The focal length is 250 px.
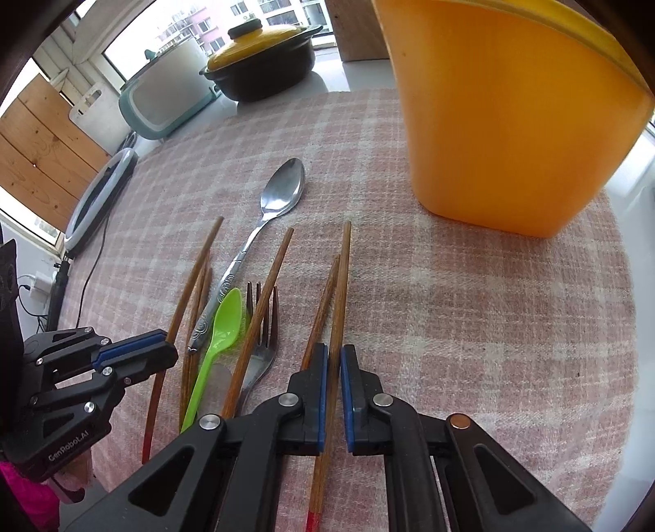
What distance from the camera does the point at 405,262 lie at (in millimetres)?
145

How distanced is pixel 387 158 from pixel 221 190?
0.154 metres

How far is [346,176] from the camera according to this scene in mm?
179

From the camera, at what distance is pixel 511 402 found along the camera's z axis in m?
0.101

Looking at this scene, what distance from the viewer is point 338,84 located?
0.243 m

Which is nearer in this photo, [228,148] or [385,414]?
[385,414]

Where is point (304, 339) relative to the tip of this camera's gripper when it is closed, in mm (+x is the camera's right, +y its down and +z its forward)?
(-16, -4, 16)

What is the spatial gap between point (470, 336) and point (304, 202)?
14.4cm

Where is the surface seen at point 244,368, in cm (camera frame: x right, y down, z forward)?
(-5.1, 5.0, 14.0)

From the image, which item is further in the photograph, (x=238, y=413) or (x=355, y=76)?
(x=355, y=76)

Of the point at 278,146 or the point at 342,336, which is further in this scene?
the point at 278,146

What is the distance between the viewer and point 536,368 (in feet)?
0.335

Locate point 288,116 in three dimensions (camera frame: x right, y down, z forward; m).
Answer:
(-0.046, -0.188, 0.233)

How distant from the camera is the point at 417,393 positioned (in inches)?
4.66

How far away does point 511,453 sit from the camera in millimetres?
88

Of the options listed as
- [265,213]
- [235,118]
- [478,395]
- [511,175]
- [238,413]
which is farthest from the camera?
[235,118]

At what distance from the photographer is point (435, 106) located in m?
0.074

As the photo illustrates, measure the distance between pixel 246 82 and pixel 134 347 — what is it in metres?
0.332

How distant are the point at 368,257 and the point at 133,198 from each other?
1.203 ft

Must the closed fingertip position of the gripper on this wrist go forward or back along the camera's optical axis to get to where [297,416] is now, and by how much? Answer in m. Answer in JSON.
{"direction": "back", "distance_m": 0.054}

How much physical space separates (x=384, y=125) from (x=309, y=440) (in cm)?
23.6

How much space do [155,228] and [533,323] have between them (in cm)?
34.6

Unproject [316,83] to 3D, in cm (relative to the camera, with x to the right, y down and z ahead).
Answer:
(-1.8, -27.0, 25.8)

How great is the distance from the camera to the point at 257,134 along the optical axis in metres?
0.234

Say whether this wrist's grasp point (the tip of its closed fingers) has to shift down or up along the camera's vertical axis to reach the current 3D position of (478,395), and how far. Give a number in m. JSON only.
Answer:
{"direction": "down", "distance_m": 0.023}

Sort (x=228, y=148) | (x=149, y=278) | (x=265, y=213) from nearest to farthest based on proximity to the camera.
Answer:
(x=265, y=213), (x=149, y=278), (x=228, y=148)

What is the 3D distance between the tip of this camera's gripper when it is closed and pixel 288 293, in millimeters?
50
